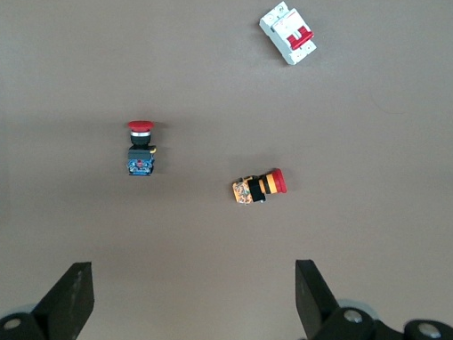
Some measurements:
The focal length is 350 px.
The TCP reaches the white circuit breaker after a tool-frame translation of 99 mm right, 173 mm up and 293 mm forward.
